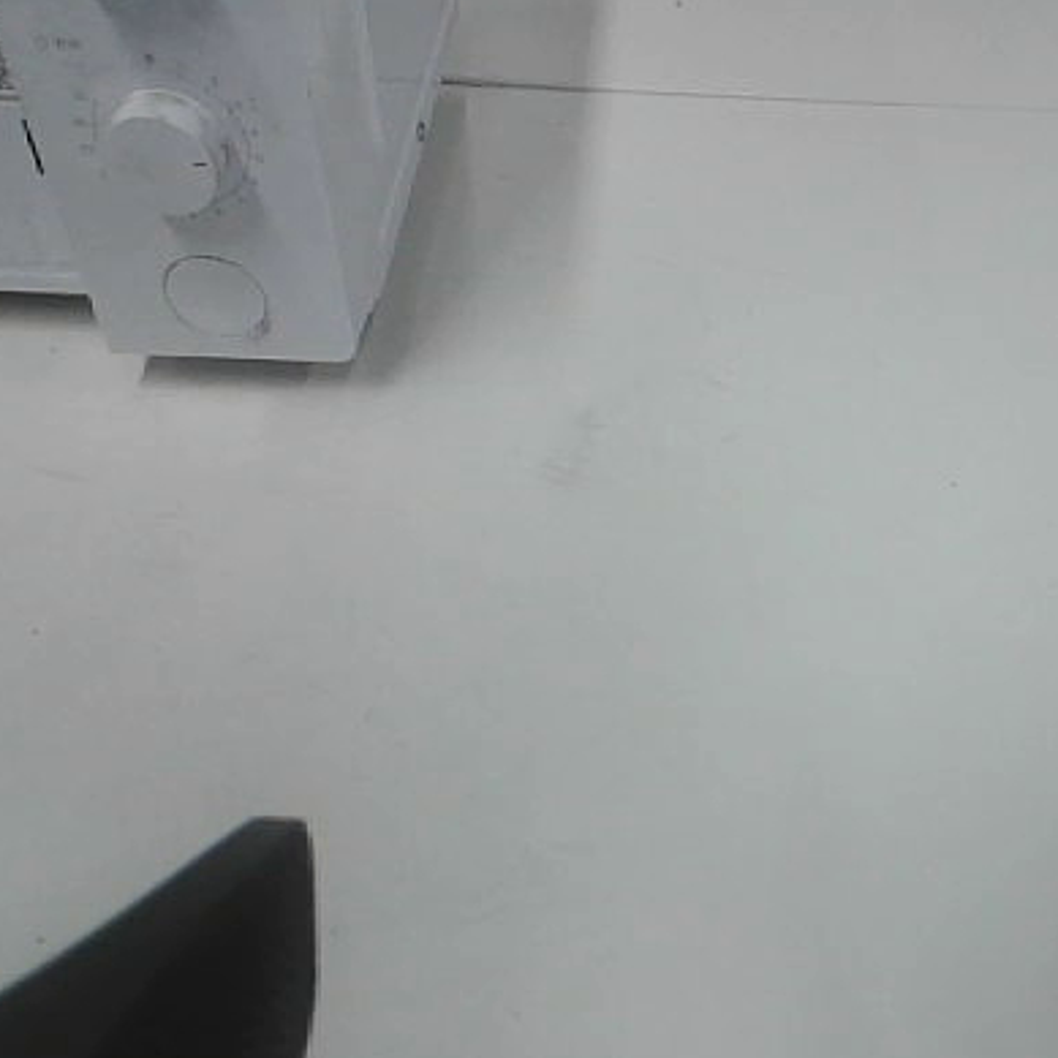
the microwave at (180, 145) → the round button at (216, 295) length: 7.1 centimetres.
